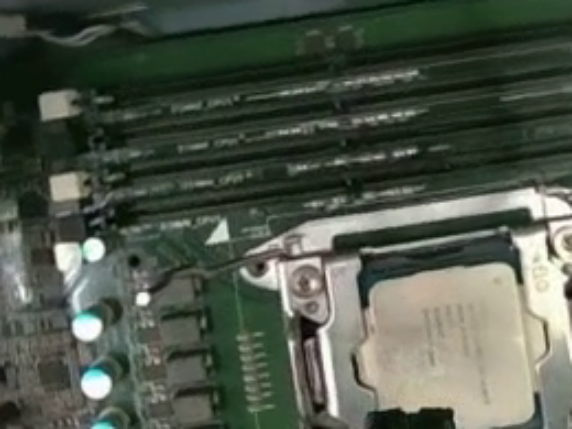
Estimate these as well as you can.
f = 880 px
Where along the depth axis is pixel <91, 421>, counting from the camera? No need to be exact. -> 25 cm.
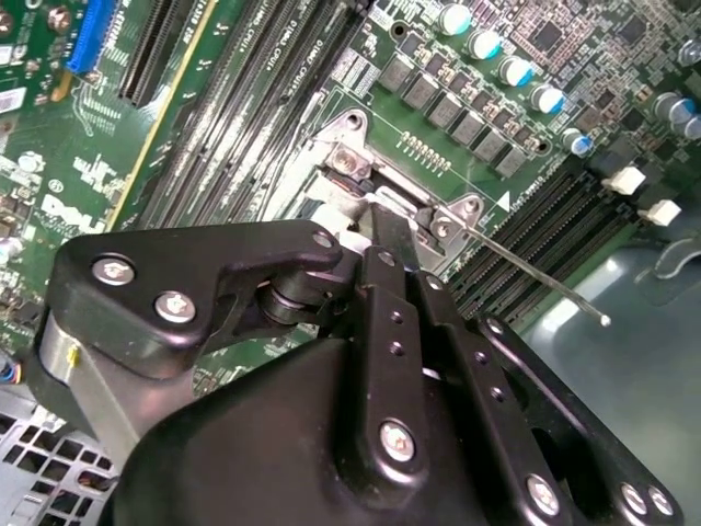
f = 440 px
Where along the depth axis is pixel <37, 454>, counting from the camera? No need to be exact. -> 25 cm.
